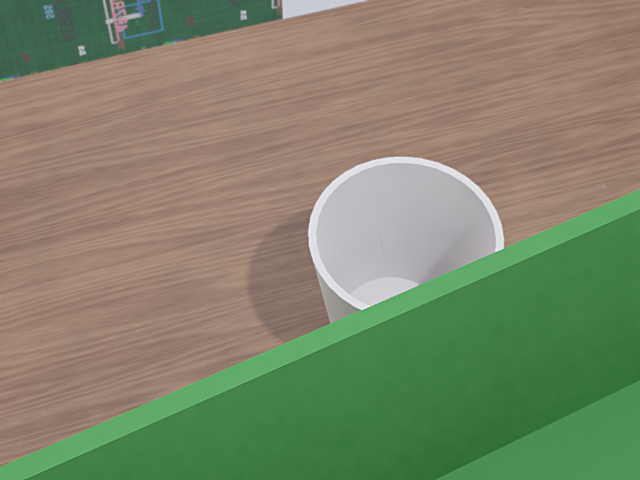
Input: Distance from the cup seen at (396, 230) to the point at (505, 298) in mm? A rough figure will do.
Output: About 152 millimetres.
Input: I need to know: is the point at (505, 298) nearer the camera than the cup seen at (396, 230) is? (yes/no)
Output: Yes.
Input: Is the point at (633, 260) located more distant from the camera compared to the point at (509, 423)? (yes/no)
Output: No.
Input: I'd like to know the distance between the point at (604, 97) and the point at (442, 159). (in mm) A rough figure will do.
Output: About 96 millimetres.
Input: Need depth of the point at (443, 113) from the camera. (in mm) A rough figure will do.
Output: About 579 millimetres.
